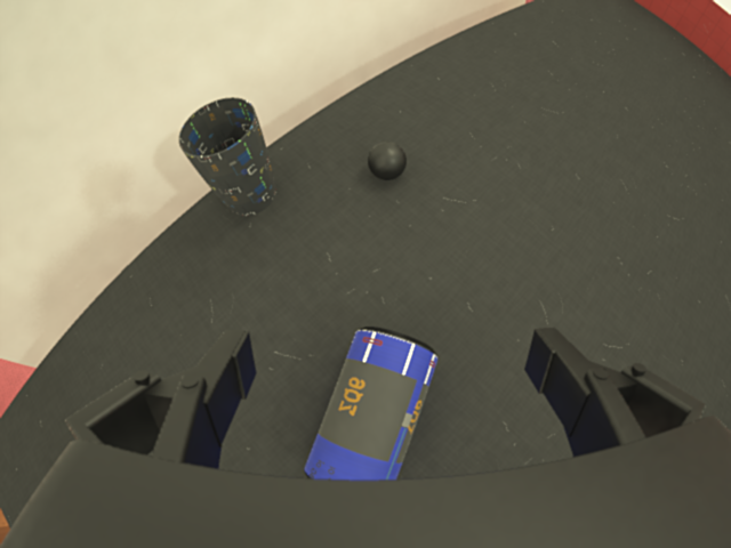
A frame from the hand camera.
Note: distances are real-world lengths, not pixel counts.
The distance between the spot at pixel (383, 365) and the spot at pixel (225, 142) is 26 cm.
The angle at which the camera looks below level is 69°.
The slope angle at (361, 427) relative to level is 7°.
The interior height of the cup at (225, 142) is 11 cm.
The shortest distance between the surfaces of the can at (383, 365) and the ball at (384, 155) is 16 cm.
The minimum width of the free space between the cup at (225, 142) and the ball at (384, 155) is 10 cm.
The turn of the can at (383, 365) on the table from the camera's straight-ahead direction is 23°.
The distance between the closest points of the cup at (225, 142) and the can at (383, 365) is 16 cm.
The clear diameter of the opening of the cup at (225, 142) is 7 cm.
